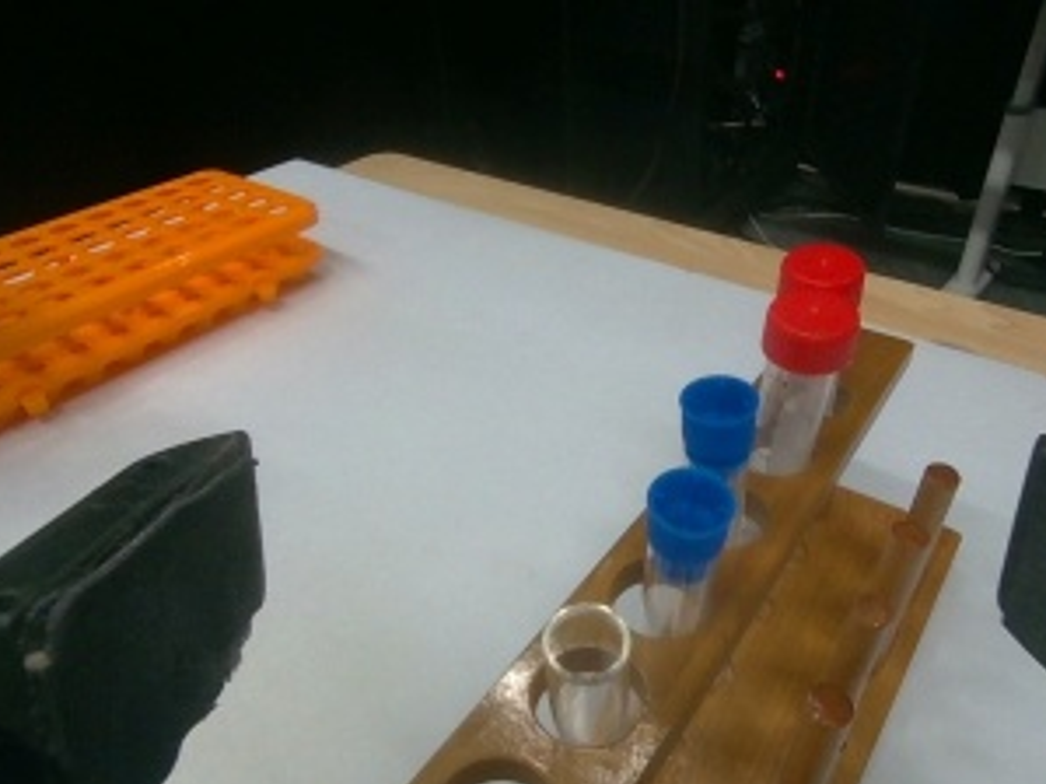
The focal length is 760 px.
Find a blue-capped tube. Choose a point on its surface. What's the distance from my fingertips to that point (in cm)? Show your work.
Where the fingertips would meet: pixel (611, 463), depth ~ 11.2 cm
Blue-capped tube: pixel (690, 498), depth ~ 14.7 cm
Forward = object depth - fingertip depth = 14.7 - 11.2 = 3.5 cm
Right of the fingertips ~ 1.8 cm
Down from the fingertips ~ 0.9 cm
Total distance = sqrt(forward**2 + right**2 + down**2) = sqrt(3.5**2 + 1.8**2 + 0.9**2) = 4.0 cm
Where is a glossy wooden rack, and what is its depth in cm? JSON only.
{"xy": [767, 691], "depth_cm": 22.7}
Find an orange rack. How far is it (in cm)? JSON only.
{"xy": [92, 288], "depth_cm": 38.9}
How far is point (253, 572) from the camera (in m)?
0.083
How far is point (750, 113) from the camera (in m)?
1.855
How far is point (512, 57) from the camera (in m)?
1.567
